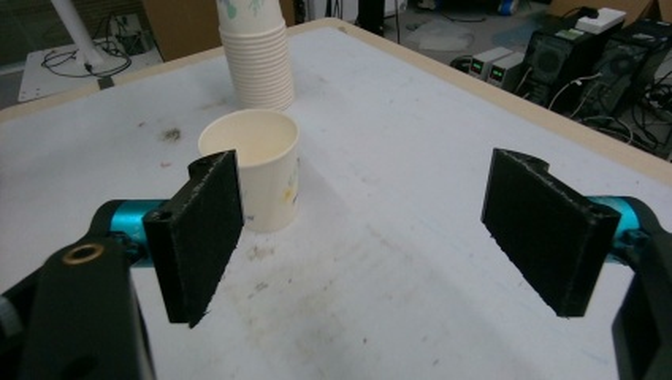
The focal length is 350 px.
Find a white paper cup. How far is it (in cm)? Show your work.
Position in the image: (257, 132)
Endpoints: (248, 110), (248, 227)
Size in the image = 227 - 110 = 117 px
Actual size ≈ 9.4 cm
Depth = focal length * actual size / size in the image = 350 * 9.4 / 117 = 28.1 cm
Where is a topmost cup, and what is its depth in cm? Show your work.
Position in the image: (248, 16)
Endpoints: (219, 18), (282, 18)
Size in the image = 282 - 219 = 63 px
Actual size ≈ 6.5 cm
Depth = focal length * actual size / size in the image = 350 * 6.5 / 63 = 36.1 cm
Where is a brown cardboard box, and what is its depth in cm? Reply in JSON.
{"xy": [183, 19], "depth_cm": 165.8}
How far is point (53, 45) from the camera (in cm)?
207.5
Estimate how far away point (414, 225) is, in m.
0.29
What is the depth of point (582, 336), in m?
0.22
